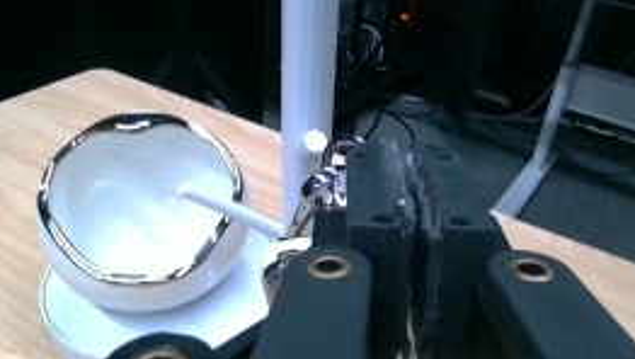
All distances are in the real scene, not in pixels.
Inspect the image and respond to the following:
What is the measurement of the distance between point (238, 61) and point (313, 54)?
4.876ft

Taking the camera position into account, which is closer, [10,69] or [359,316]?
[359,316]

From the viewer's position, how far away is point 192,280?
33.1 cm

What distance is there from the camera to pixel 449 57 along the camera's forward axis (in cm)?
168.6

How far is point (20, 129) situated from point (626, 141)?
6.176 ft

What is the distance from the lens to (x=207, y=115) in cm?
62.5

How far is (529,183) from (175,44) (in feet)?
3.722

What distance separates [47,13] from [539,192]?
1387 mm

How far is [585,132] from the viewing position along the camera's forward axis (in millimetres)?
1884

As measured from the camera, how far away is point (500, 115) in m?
1.939

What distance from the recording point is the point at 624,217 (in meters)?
1.495

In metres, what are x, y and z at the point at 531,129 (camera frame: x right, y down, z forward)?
(0.803, -0.186, 1.909)

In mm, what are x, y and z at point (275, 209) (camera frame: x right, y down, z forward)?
(-37, 27, 480)

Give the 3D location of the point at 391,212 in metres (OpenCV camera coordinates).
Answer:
(0.012, 0.005, 0.084)

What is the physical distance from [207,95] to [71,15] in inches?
21.01

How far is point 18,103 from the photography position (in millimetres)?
640

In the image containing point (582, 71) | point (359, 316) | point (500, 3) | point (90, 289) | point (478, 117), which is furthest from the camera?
point (478, 117)

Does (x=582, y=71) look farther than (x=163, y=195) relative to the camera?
Yes

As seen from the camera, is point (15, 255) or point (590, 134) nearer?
point (15, 255)

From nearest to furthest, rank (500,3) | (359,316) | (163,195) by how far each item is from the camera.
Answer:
1. (359,316)
2. (163,195)
3. (500,3)

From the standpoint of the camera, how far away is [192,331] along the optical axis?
35.5 cm

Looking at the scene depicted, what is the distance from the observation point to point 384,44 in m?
1.914

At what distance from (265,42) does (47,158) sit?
3.492 feet
